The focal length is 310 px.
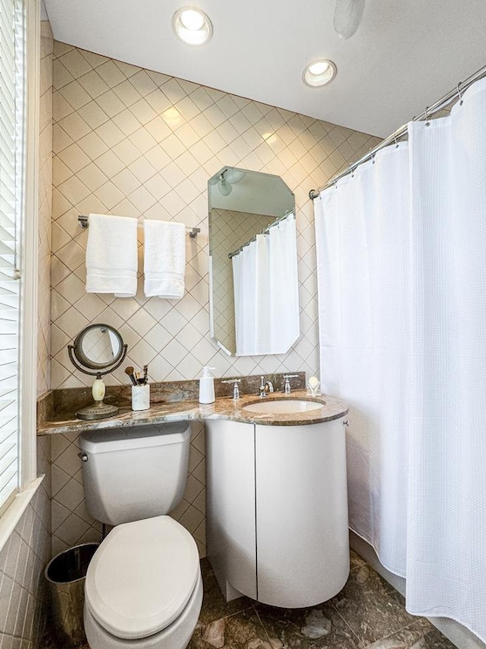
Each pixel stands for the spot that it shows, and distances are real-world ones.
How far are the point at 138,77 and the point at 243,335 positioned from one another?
57.1 inches

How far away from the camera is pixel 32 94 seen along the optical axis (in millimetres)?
1055

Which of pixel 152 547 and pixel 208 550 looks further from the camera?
pixel 208 550

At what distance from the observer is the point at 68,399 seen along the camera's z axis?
4.52 feet

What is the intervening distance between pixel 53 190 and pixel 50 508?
1421mm

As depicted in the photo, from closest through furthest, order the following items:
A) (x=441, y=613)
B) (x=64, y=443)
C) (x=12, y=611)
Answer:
(x=12, y=611), (x=441, y=613), (x=64, y=443)

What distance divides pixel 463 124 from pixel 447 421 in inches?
41.0

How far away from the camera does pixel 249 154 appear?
181 centimetres

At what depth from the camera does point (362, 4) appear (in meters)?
1.12

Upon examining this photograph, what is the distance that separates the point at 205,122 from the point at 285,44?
52 cm

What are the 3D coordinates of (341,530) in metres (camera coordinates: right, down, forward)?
(0.41, 0.86, 1.29)

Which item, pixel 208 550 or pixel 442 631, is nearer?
pixel 442 631

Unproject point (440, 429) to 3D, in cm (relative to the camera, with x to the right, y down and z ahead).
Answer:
(73, 39, 114)

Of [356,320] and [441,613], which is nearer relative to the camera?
[441,613]

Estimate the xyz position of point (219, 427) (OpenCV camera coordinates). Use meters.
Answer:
(-0.10, 0.46, 1.38)

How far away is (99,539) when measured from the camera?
4.62ft

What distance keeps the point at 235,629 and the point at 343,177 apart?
214cm

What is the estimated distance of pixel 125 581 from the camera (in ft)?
3.00

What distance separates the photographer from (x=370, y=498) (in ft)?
4.90

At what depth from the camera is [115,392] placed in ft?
4.79

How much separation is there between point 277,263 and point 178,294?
2.24 ft

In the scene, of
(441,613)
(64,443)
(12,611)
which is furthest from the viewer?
(64,443)

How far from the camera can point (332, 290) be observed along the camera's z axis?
1.79 meters
